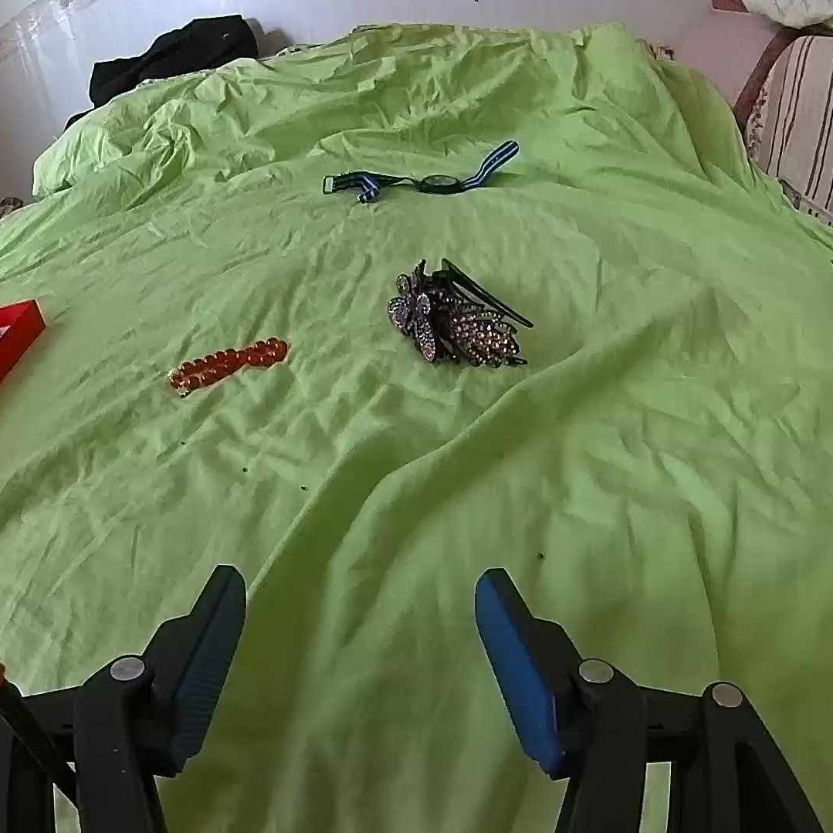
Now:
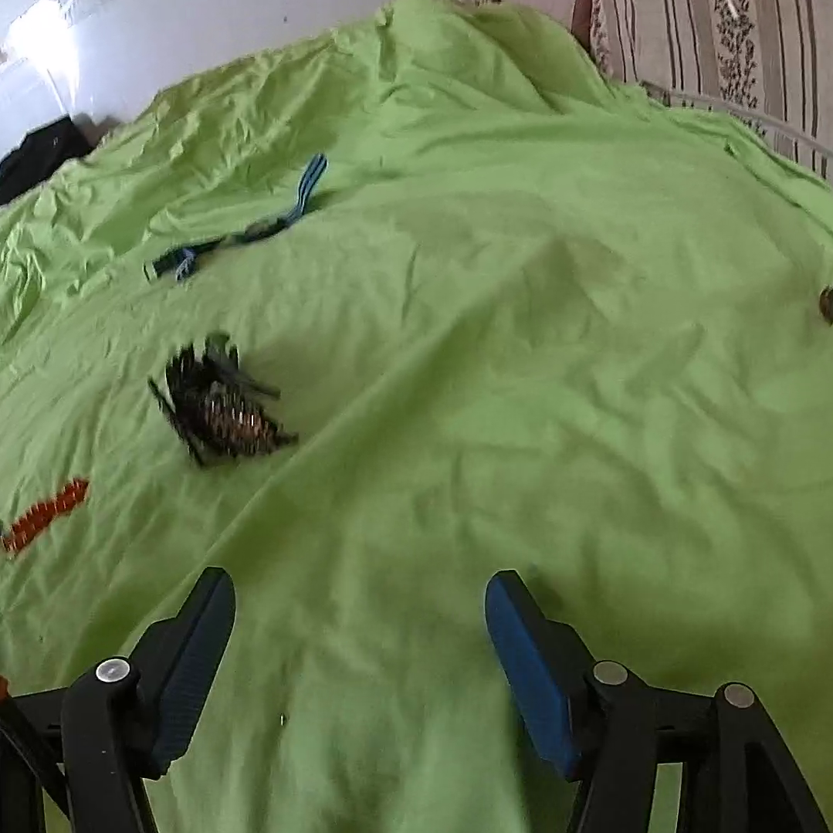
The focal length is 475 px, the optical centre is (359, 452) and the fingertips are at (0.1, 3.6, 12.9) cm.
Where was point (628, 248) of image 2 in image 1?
[753, 313]
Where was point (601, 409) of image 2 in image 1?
[733, 413]
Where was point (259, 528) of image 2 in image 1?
[512, 417]
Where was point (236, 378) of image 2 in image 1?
[484, 298]
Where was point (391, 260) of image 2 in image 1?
[579, 255]
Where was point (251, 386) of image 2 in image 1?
[498, 308]
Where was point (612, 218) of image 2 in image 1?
[743, 286]
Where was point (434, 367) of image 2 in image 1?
[633, 350]
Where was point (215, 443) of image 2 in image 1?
[447, 345]
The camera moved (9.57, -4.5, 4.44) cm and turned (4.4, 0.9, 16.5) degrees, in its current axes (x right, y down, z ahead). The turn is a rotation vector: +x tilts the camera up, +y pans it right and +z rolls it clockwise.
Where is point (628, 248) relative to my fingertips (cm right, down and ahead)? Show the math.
In image 1: (753, 313)
Lens distortion: too large to triangulate
Estimated depth ≈ 21.4 cm
Right of the camera ≈ 14.9 cm
Down from the camera ≈ -11.3 cm
Offset = (right, down, depth) - fingertips = (14.9, -11.3, 21.4) - (0.1, 3.6, 12.9) = (14.8, -14.9, 8.5) cm
Between the fingers? no
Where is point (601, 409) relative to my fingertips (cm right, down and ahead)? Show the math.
In image 1: (733, 413)
Lens distortion: too large to triangulate
Estimated depth ≈ 15.7 cm
Right of the camera ≈ 8.8 cm
Down from the camera ≈ -1.6 cm
Offset = (right, down, depth) - fingertips = (8.8, -1.6, 15.7) - (0.1, 3.6, 12.9) = (8.7, -5.2, 2.8) cm
Between the fingers? no
